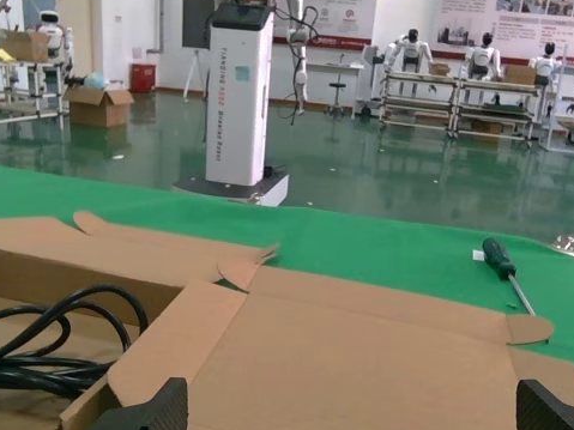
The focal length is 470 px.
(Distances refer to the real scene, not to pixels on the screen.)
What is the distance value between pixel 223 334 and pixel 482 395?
21.3cm

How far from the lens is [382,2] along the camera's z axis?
6109 mm

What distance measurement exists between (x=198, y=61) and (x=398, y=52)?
9.424ft

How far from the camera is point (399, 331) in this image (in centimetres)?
44.0

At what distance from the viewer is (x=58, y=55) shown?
4991mm

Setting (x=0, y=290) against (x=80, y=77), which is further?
(x=80, y=77)

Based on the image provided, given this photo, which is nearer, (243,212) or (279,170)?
(243,212)

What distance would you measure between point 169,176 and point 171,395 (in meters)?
3.697

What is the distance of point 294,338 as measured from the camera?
0.413 m

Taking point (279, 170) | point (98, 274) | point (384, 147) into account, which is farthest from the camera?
point (384, 147)

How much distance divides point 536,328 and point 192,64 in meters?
6.973

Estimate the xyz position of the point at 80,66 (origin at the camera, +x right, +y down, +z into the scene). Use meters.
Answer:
(-2.682, -1.941, 6.189)

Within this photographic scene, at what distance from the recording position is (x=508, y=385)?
372mm

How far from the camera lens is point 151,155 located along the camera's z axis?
426.5cm

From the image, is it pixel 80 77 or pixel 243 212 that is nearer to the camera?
pixel 243 212

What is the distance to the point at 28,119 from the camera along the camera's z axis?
200.06 inches

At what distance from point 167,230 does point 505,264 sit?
1.593 ft

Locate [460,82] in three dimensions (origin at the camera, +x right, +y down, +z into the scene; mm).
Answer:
(2117, -1620, 5529)

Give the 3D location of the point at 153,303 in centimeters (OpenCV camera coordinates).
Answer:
(-12.8, 8.6, 46.8)

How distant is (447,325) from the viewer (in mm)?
457

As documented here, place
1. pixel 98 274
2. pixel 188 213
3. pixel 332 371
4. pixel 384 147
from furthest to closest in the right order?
pixel 384 147, pixel 188 213, pixel 98 274, pixel 332 371

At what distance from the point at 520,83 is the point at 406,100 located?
1375 mm

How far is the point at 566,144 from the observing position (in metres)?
5.482
